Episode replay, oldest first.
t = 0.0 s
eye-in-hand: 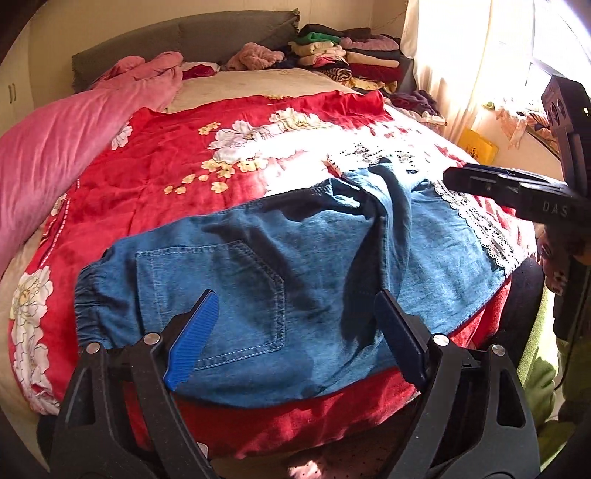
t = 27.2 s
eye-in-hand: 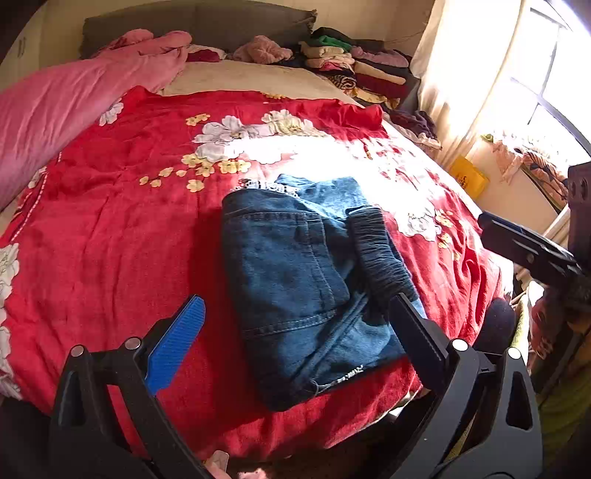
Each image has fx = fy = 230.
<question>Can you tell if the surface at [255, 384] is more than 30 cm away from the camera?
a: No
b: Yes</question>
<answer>a</answer>
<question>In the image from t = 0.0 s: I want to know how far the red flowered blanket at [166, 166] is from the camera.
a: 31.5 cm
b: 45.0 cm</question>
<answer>a</answer>
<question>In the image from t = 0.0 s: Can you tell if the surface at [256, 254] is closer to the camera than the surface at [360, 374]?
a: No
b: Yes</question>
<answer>a</answer>
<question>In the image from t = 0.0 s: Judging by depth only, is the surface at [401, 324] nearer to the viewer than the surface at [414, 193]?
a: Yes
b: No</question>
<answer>a</answer>
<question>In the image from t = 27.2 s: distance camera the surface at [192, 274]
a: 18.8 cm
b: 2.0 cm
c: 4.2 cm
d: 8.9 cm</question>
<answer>a</answer>
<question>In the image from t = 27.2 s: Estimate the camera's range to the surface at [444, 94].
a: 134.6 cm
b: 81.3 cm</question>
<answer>a</answer>
